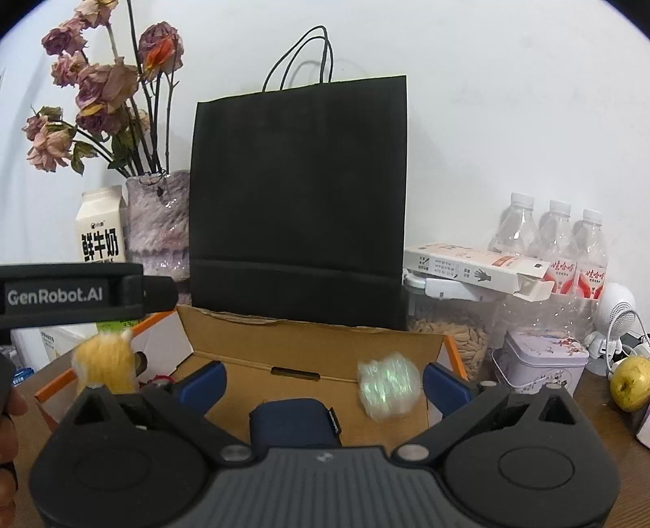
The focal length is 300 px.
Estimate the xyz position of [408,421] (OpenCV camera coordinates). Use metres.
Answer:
(0.080, 0.125, 0.268)

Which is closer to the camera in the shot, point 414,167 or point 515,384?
point 515,384

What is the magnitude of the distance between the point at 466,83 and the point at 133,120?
17.28 inches

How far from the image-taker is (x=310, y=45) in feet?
1.074

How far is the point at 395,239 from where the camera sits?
10.90 inches

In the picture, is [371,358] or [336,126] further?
[371,358]

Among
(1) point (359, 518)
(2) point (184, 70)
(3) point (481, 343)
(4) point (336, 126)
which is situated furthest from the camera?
(2) point (184, 70)

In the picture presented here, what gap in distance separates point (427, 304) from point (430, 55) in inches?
13.22

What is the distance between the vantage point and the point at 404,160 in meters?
0.249

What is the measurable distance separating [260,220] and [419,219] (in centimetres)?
20.6

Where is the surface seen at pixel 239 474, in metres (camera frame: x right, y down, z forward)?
(-0.017, 0.035, 0.048)

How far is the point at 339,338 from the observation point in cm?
31.5

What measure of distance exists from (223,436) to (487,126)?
43.0cm

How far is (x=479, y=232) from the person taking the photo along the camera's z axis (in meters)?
0.365

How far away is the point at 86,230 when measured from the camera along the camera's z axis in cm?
31.7

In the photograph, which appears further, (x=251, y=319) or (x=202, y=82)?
(x=202, y=82)

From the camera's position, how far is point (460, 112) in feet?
1.041

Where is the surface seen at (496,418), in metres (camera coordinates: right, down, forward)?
(0.051, 0.037, 0.074)

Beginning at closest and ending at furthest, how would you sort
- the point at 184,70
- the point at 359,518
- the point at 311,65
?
the point at 359,518, the point at 311,65, the point at 184,70

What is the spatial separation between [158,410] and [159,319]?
0.963ft

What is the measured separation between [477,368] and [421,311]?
10.2cm

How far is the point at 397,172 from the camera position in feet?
0.836

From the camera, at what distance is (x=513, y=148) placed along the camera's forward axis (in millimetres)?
313
